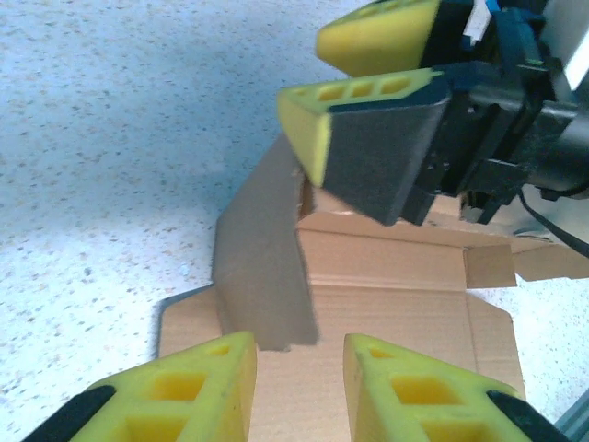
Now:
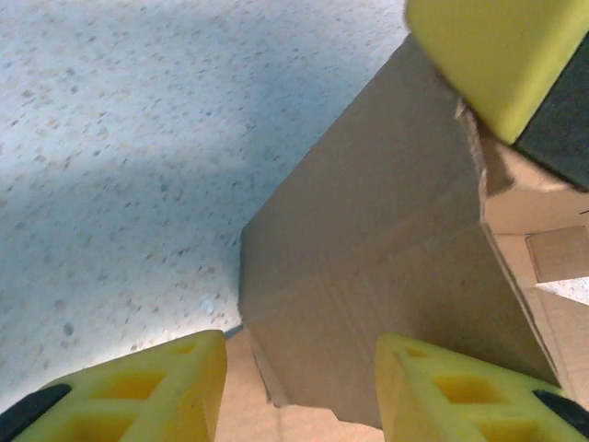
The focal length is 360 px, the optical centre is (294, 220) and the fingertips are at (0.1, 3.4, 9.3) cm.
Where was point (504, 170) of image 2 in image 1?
[312, 201]
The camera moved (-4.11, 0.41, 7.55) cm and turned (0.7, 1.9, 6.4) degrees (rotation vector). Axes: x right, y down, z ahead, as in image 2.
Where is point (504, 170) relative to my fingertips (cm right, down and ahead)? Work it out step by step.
Same point in image 1: (312, 201)
Lens distortion: small
Corrected for the turn = (312, 201) rotated by (-0.7, -1.9, -6.4) degrees = (298, 204)
Disparity in x = 298 − 504 = -206 px
Pixels from centre = 298 − 294 = 4 px
Depth = (focal length × move right − pixels from centre × move ahead) ÷ disparity = (360 × (-4.11) − 4 × 7.55) ÷ (-206) = (-1479.6 − 30.2) ÷ (-206) = -1509.8 ÷ (-206) = 7.3 cm
Right of the camera = (x − centre x) × depth ÷ focal length = (504 − 294) × 7.3 ÷ 360 = 4.3 cm
Down from the camera = (y − centre y) × depth ÷ focal length = (170 − 220) × 7.3 ÷ 360 = -1.0 cm
Offset = (right, down, depth) − fingertips = (4.3, -1.0, 7.3) − (0.1, 3.4, 9.3) = (4.2, -4.4, -2.0) cm
Between the fingers? no
